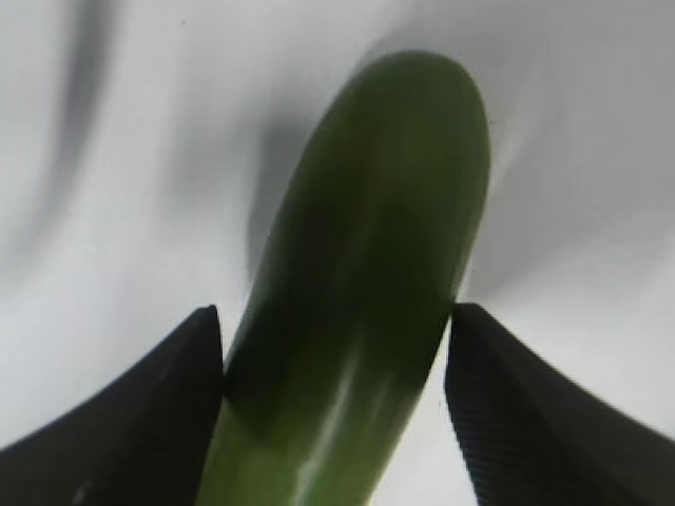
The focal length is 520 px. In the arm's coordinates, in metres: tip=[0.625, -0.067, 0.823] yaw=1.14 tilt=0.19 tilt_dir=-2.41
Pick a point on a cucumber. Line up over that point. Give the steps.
Cucumber: at (369, 264)
Spot straight below the gripper: (334, 342)
Error right in the picture: about 0.008 m
Error up in the picture: about 0.023 m
Picture right, in the arm's axes = (cos(yaw), sin(yaw)) = (cos(1.14), sin(1.14)) = (0.418, 0.909)
Picture up, in the arm's axes = (-sin(yaw), cos(yaw)) = (-0.909, 0.418)
Move = error right * picture right + error up * picture up = 0.008 * (0.418, 0.909) + 0.023 * (-0.909, 0.418) = (-0.018, 0.017) m
New position = tip + move = (0.625, -0.067) + (-0.018, 0.017) = (0.607, -0.050) m
Length of the move = sqrt((-0.018)^2 + 0.017^2) = 0.025 m
Lined up before moving (within 0.02 m)? 0.025 >= 0.02, so no
